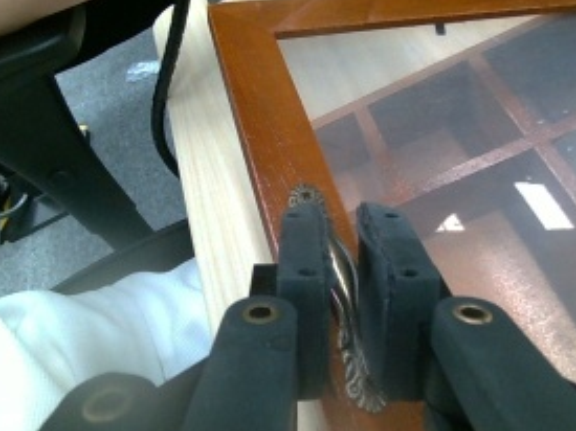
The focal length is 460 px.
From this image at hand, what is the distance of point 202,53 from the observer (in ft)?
1.330

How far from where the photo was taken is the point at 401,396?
3.37 inches

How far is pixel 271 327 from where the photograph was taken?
0.069 m

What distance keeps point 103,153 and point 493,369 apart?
165.6 cm

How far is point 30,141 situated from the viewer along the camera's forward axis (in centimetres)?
41.4

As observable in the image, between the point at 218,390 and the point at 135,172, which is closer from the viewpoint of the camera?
the point at 218,390

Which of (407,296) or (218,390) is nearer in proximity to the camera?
(218,390)

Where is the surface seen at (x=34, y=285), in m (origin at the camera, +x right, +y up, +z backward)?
(-0.780, -0.217, -1.417)

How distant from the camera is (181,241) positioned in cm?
50.2

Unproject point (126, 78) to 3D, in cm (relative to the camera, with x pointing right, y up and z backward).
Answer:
(-60.7, 51.7, -172.3)

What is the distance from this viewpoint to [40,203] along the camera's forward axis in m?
1.556

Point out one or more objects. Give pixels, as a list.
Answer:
- small serrated metal clasp (359, 381)

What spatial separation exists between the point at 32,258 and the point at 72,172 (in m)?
1.189

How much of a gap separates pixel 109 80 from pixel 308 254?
1.875m

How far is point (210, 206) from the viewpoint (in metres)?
0.325

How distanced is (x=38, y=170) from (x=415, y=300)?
453 mm

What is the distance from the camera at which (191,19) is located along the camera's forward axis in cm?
43.1

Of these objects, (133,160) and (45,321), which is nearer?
(45,321)
